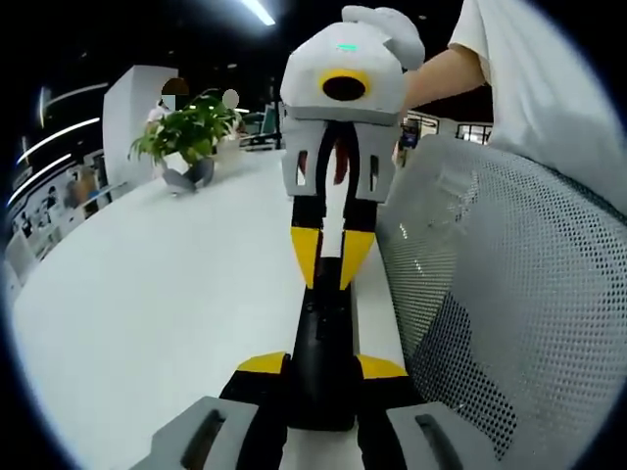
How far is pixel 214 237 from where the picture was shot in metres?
0.270

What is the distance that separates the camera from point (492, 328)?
3.72 inches

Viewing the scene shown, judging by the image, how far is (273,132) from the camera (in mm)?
1476

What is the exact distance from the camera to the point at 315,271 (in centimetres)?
17.7

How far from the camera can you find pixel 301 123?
140 millimetres

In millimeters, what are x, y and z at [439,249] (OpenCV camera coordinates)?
(105, -3, 169)

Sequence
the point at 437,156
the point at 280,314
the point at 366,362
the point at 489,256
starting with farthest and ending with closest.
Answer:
1. the point at 437,156
2. the point at 280,314
3. the point at 489,256
4. the point at 366,362

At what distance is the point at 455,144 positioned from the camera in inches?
7.34

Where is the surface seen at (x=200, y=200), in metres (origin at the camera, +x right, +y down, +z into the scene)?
(-0.298, -0.127, 0.424)

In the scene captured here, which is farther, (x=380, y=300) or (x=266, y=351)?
(x=380, y=300)

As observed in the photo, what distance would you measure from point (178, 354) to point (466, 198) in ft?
0.921

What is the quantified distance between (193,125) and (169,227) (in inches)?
14.39

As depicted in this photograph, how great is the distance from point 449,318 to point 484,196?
0.357 ft

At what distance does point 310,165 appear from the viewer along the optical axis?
0.498ft

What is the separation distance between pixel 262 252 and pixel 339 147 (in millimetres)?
146

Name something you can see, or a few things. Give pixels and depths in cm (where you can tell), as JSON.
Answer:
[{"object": "slim black remote control", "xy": [325, 328], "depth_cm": 14.8}, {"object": "potted plant", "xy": [186, 137], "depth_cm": 44.4}, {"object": "white shirt", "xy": [549, 78]}]

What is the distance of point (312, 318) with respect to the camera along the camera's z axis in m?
0.157

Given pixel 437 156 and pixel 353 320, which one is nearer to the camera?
pixel 353 320
